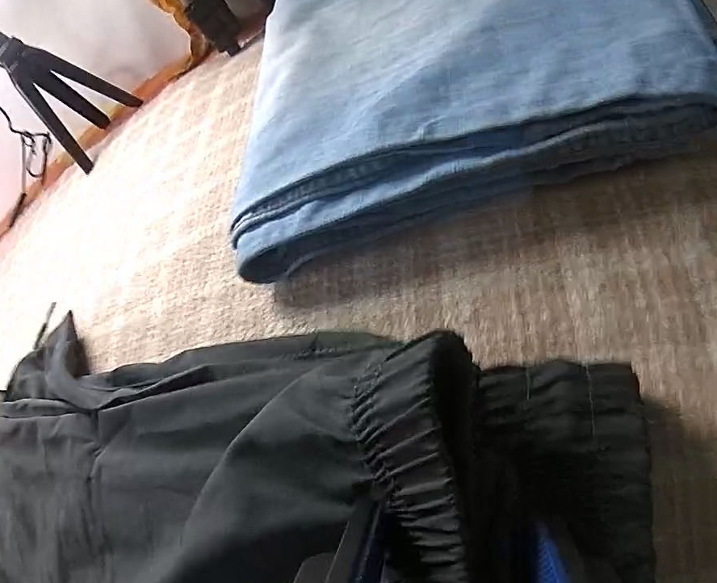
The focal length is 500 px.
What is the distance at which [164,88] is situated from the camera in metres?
0.48

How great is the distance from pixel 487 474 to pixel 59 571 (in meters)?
0.27

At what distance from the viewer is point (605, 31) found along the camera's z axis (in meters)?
0.18

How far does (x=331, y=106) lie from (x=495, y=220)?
3.90 inches

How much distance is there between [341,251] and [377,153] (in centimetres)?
5.0

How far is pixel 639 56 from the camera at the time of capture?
16.3cm

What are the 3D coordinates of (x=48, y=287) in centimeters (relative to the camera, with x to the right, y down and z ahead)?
(-30.2, -1.8, 41.8)

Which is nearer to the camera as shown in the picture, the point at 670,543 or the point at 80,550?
the point at 670,543

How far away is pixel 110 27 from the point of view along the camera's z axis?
1.516 feet

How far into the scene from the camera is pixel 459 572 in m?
0.09

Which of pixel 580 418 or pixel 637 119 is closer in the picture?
pixel 580 418

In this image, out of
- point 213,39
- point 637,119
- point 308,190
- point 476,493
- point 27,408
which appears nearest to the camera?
point 476,493

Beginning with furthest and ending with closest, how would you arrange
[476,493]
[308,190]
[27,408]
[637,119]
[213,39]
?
[213,39] > [27,408] > [308,190] > [637,119] > [476,493]

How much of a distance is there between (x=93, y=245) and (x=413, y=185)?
322 mm

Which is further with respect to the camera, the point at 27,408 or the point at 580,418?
the point at 27,408

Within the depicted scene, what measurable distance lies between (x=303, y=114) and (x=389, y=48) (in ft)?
0.18

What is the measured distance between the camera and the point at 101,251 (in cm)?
38.2

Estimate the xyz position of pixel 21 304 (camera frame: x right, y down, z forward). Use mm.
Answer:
(-368, -5, 452)

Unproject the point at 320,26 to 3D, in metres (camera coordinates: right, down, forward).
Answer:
(-0.030, -0.164, 0.277)

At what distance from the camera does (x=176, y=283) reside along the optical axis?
296 mm

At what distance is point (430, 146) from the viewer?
198 millimetres

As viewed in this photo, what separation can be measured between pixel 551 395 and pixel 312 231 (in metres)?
0.13

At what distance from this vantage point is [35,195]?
58.4cm
